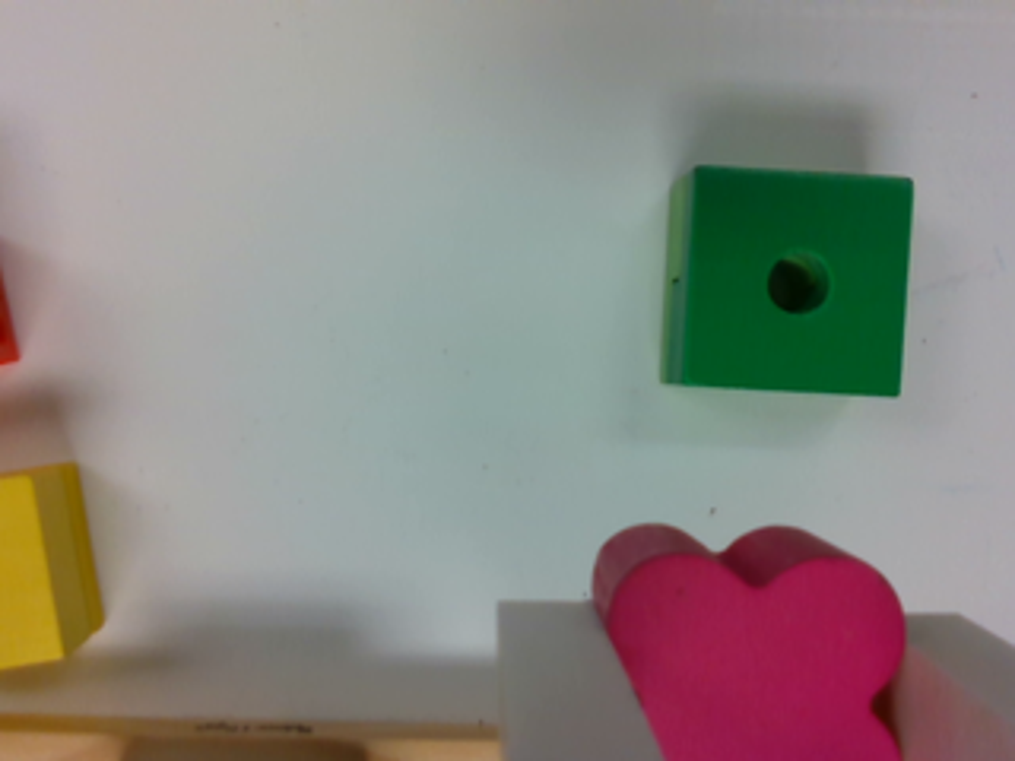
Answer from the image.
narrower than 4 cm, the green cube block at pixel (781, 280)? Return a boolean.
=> False
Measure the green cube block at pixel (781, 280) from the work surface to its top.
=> 2.9 cm.
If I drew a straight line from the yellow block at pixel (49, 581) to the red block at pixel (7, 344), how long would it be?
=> 6.9 cm.
